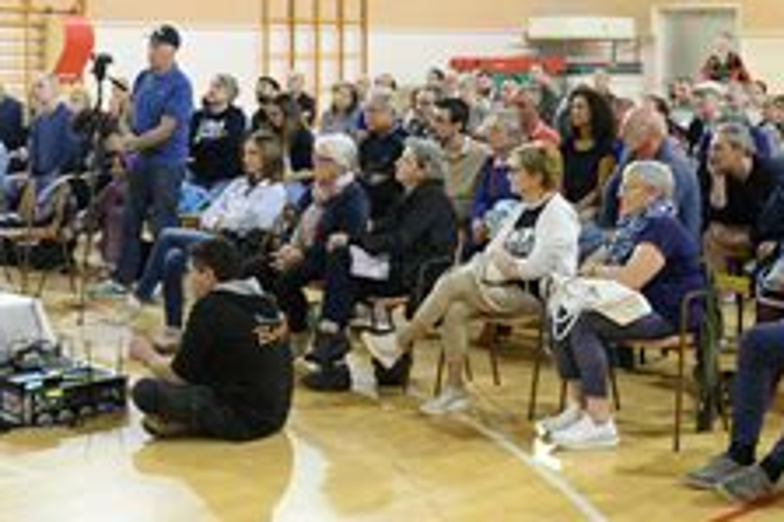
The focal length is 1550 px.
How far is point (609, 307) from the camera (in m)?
5.391
